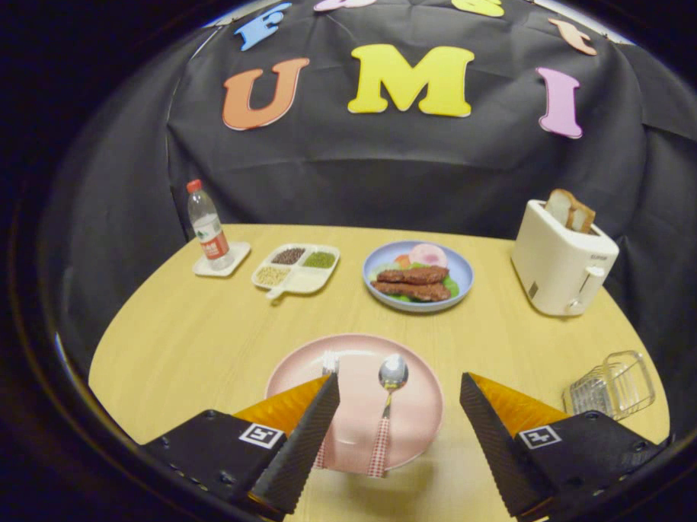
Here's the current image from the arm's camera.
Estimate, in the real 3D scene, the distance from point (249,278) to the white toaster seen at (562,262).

approximately 0.577 meters

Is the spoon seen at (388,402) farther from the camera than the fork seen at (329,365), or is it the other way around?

the fork

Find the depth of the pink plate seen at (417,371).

approximately 0.258 meters

